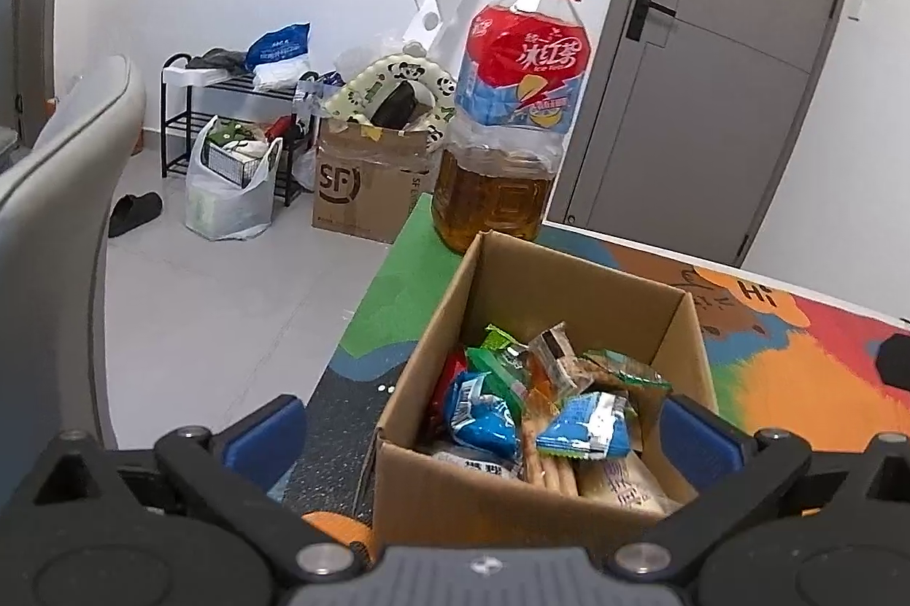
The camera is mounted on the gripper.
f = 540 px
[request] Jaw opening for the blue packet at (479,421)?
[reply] 0.03 metres
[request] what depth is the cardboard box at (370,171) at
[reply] 1.75 metres
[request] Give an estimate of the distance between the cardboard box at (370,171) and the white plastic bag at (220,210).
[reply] 0.52 metres
